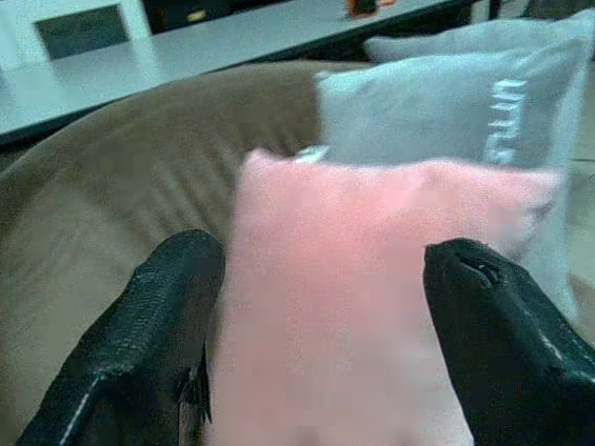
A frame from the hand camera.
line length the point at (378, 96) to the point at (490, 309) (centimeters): 42.8
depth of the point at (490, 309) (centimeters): 7.4
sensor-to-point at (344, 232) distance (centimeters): 32.3
